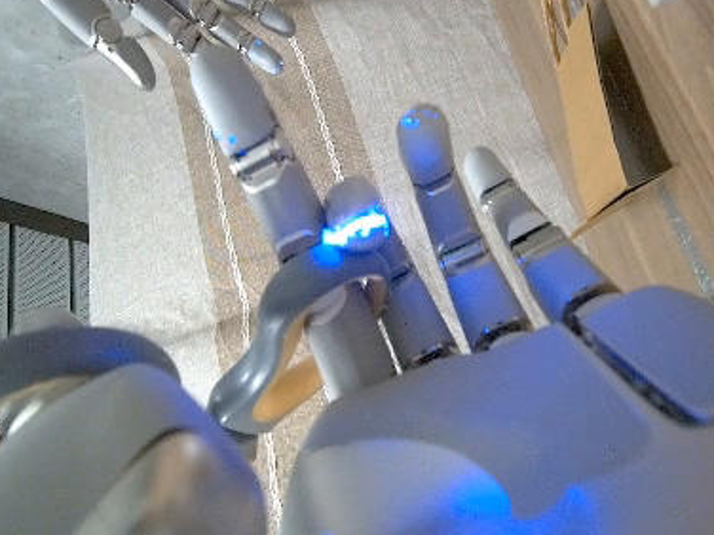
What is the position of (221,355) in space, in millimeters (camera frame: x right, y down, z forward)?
(-206, 123, 670)

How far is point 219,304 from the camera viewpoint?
703mm

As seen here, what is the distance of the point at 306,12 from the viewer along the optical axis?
2.468ft

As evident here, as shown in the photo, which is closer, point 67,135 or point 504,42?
point 504,42

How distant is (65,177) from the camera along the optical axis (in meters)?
1.41

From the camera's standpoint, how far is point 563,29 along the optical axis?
0.36 m

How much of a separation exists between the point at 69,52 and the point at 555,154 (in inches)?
42.54

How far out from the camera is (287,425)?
0.61m

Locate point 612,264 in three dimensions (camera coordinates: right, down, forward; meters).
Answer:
(0.275, -0.003, 0.438)

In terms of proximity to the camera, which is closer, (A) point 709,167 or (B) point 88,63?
(A) point 709,167

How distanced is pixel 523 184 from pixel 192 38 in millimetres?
439

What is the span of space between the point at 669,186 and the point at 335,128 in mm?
514

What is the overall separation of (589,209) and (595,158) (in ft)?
0.19

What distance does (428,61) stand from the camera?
2.129ft

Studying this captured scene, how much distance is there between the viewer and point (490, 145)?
23.21 inches

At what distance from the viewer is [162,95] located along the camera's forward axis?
33.59 inches

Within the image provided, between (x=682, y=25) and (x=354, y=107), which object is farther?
(x=354, y=107)

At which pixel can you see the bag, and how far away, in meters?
(601, 97), 0.260 meters
